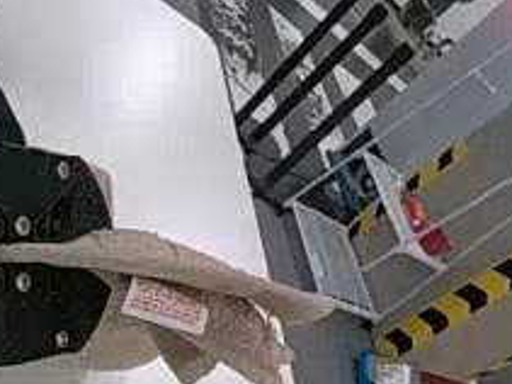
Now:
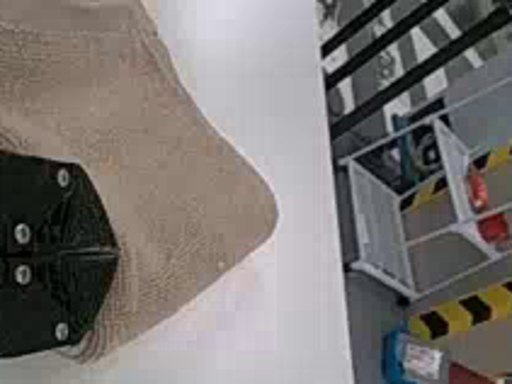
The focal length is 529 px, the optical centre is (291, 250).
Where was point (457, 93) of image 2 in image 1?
[382, 123]
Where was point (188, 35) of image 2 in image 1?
[127, 157]
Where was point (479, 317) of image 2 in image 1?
[438, 326]
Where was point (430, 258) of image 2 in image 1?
[384, 280]
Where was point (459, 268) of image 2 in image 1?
[412, 285]
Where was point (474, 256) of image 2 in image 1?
[423, 271]
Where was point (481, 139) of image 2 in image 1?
[409, 163]
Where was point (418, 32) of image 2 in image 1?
[340, 69]
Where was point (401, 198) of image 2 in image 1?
[348, 227]
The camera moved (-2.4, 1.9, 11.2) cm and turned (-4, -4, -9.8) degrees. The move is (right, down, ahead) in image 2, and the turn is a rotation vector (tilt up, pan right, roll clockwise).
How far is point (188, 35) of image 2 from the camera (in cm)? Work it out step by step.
Same point in image 1: (127, 157)
Lens distortion: small
Without the rotation = (127, 157) rotated by (4, 4, 9.8) degrees = (185, 97)
Disparity in y = 97 - 35 = 62 px
Pixels from centre = 97 - 250 = -153 px
Depth = (focal length · move down - pixels from centre · move ahead) / disparity = (529 · 1.9 - (-153) · 11.2) / 62 = (1005.1 - (-1713.6)) / 62 = 2718.7 / 62 = 43.8 cm
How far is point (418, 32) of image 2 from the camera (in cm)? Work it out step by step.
Same point in image 1: (340, 69)
Lens distortion: small
Without the rotation = (340, 69) rotated by (4, 4, 9.8) degrees = (414, 39)
Disparity in y = 39 - 32 = 7 px, too small to triangulate
Estimated depth ≈ 463.8 cm
